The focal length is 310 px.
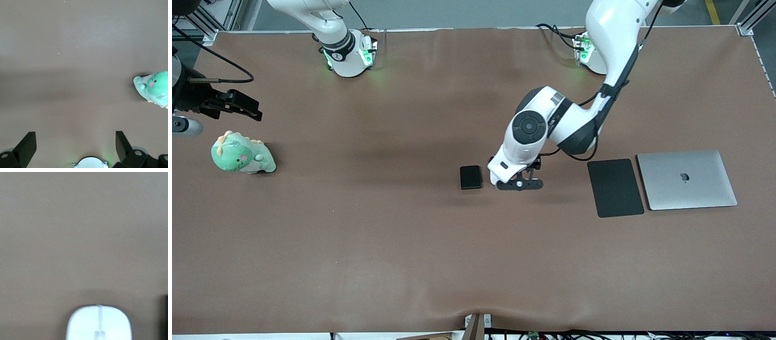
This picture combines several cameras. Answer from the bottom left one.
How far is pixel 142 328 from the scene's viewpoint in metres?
0.283

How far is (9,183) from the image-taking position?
0.261 m

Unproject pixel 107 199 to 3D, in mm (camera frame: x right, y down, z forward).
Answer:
(19, -46, 266)

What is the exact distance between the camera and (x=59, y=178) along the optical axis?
0.262 m

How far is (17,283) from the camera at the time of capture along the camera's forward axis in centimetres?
27.3

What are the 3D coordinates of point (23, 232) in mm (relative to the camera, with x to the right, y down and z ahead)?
(-52, -20, 267)

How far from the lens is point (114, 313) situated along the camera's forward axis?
0.264m

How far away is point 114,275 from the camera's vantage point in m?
0.275

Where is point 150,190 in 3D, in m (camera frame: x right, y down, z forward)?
(0.055, -0.053, 0.266)

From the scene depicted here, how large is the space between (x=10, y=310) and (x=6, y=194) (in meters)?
0.101

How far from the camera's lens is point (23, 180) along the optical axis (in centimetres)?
26.1

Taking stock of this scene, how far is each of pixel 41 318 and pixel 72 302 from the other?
0.032m

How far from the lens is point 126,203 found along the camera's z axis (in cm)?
26.7

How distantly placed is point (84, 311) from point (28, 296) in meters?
0.053

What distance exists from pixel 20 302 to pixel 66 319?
0.045 metres

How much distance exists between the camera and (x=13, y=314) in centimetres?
27.6

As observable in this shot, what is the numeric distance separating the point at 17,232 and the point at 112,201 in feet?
0.276

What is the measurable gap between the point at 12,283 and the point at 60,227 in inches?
2.58
